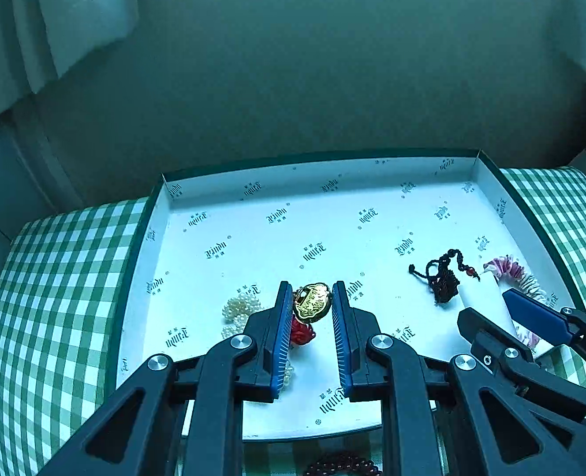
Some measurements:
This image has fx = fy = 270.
Distance (the surface at (155, 213), the surface at (510, 327)) (meters)	0.271
direct distance the surface at (193, 116)–the surface at (351, 139) (meters)	0.301
nearer of the surface at (483, 147) and the surface at (315, 444)	surface at (315, 444)
camera-to-surface at (510, 327) distance (meters)	0.113
range the surface at (483, 147) to the surface at (315, 444) (meters)	0.658
range to the surface at (351, 139) (meters)	0.490
range to the surface at (155, 213) (meters)	0.210
which nearer the surface at (438, 409) or the surface at (193, 116)	surface at (438, 409)
